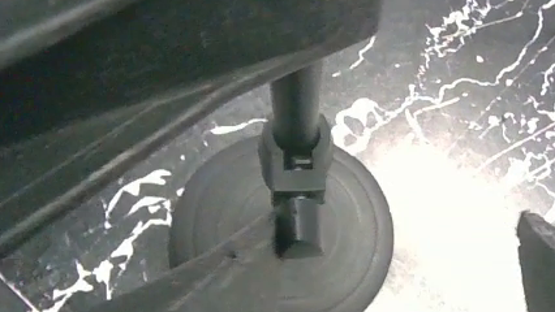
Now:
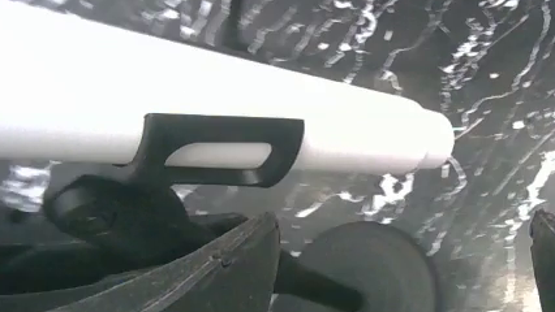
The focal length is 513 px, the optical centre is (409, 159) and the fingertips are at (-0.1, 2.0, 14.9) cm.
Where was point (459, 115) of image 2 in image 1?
[436, 85]
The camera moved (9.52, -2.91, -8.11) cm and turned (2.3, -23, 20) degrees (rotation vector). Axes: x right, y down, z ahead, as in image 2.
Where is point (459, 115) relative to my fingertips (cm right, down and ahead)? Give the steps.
Same point in image 1: (436, 85)
Lens distortion: small
With the camera's turn undone = (436, 85) rotated by (-2.3, 23, -20) degrees = (626, 56)
Parallax in x = 626 - 459 = 167 px
Pixels from centre = 626 - 409 = 217 px
Depth = (focal length × move right - pixels from centre × move ahead) / parallax = (513 × 9.52 - 217 × (-8.11)) / 167 = (4883.76 - (-1759.87)) / 167 = 6643.63 / 167 = 39.8 cm
Right of the camera = (x - centre x) × depth / focal length = (459 - 409) × 39.8 / 513 = 3.9 cm
Down from the camera = (y - centre y) × depth / focal length = (115 - 159) × 39.8 / 513 = -3.4 cm
From the fingertips = (right, down, depth) - fingertips = (3.9, -3.4, 39.8) - (-0.1, 2.0, 14.9) = (4.0, -5.4, 24.9) cm
If I closed now, would that point be between the fingertips? no
